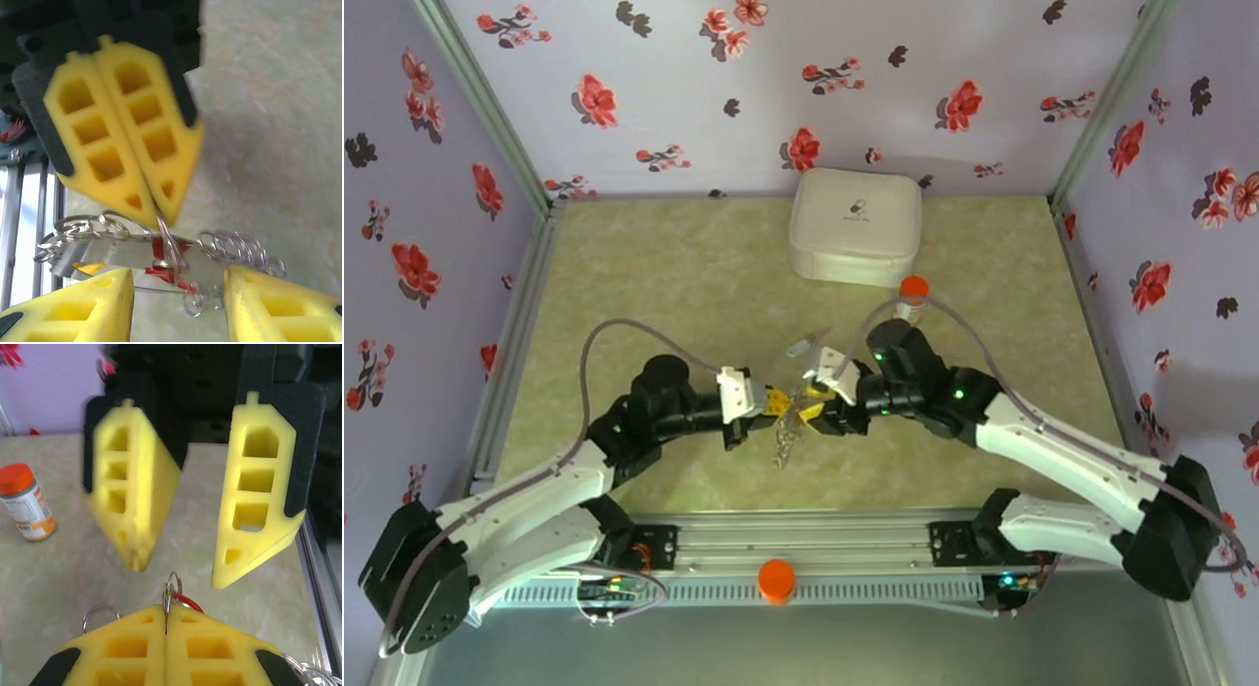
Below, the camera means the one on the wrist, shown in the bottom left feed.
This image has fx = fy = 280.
Q: How much is the width of the bottle located at (27, 515) in inches?
A: Approx. 2.0 inches
Q: Measure the straight-line distance from the orange cap located at (12, 478) to the bottle located at (27, 515). Answer in inches.
A: Approx. 2.2 inches
Q: How long is the bottle located at (27, 515) from one end to the other in inches?
A: Approx. 4.6 inches
